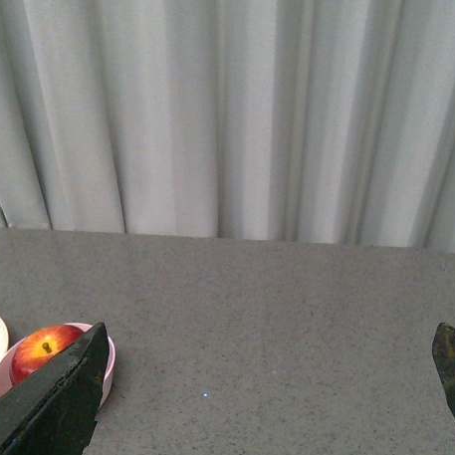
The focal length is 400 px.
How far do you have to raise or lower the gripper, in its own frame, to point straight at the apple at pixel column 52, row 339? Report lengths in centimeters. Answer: Down by 21.6 cm.
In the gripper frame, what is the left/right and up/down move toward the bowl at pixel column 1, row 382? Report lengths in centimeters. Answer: Left by 24.2 cm, then down by 25.4 cm.
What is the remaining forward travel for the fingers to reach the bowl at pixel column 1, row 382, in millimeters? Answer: About 199 mm.
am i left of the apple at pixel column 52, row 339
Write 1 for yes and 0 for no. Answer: 0
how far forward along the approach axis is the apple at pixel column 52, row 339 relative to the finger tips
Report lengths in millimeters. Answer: About 223 mm.
